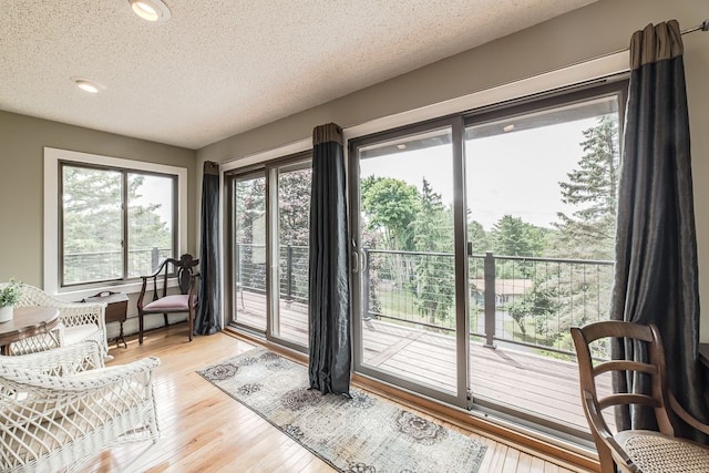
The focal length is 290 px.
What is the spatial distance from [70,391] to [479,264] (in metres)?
2.37

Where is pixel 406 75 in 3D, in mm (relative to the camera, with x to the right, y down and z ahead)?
(384, -1196, 2146)

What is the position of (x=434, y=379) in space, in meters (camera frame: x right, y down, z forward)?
(0.65, 1.16, 2.34)

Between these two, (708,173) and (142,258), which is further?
(142,258)

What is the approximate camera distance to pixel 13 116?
2.80 meters

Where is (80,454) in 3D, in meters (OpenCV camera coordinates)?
(-1.15, 0.92, 1.21)

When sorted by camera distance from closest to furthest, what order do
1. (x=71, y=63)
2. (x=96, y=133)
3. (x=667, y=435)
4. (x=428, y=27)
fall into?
(x=667, y=435)
(x=428, y=27)
(x=71, y=63)
(x=96, y=133)

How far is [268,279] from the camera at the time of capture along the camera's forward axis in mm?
3277

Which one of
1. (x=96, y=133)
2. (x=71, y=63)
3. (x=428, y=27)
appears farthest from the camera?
(x=96, y=133)

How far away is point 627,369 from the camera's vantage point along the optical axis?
1.24 meters

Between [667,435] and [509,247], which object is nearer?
[667,435]

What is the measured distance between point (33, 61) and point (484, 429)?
12.7ft

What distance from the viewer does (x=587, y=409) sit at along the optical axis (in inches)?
45.0

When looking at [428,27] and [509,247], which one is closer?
[428,27]

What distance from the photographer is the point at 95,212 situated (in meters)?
3.41

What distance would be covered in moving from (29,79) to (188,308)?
242cm

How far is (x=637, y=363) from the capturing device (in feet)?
4.10

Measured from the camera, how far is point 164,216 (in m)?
3.99

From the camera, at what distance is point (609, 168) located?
5.39 ft

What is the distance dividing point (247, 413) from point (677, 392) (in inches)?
94.4

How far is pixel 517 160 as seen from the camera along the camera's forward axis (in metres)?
1.97

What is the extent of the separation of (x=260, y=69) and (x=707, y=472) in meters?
2.99

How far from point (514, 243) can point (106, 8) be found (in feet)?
9.13
